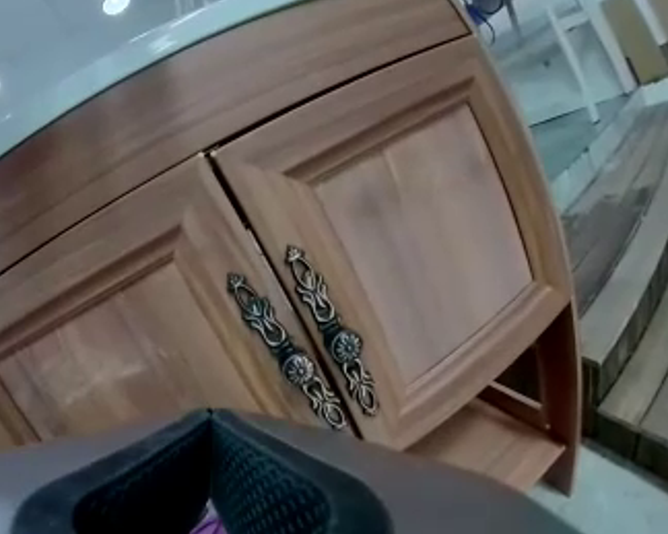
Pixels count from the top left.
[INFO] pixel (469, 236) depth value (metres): 0.273
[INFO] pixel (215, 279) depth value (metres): 0.187
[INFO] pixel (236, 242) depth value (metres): 0.190
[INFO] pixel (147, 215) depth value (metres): 0.167
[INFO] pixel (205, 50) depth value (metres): 0.173
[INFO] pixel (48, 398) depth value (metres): 0.150
